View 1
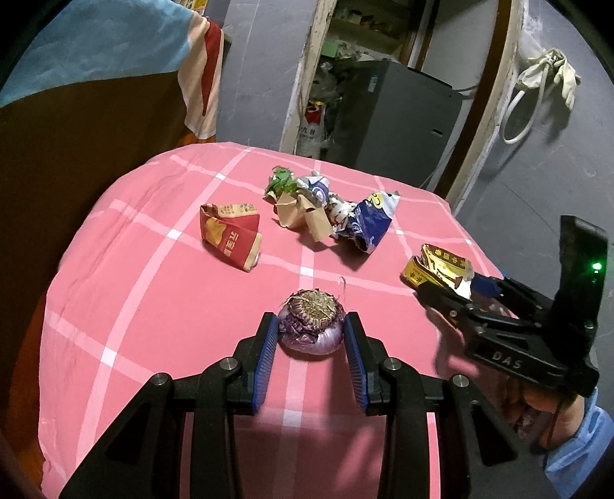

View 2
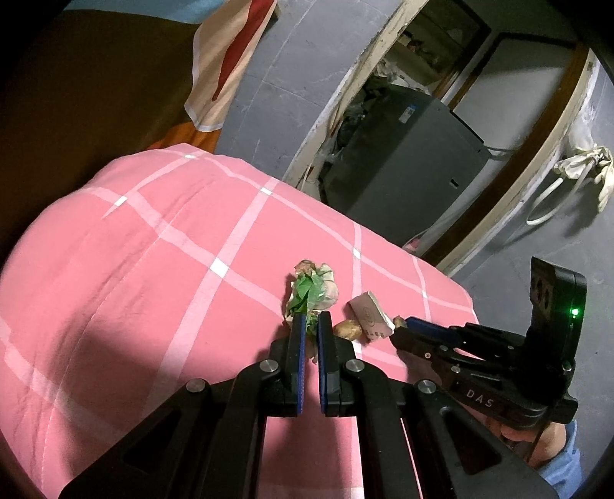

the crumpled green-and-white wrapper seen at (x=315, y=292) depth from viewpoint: 13.1cm
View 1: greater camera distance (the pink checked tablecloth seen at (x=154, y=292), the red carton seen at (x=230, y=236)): the red carton
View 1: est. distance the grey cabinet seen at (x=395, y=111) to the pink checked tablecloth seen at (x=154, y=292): 115.9cm
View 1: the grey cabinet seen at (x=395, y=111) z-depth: 89.0cm
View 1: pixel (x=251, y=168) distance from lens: 27.0cm
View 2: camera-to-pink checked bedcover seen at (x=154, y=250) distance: 10.1cm
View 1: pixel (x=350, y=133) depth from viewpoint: 114.6cm
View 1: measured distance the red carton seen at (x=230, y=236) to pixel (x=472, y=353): 17.2cm
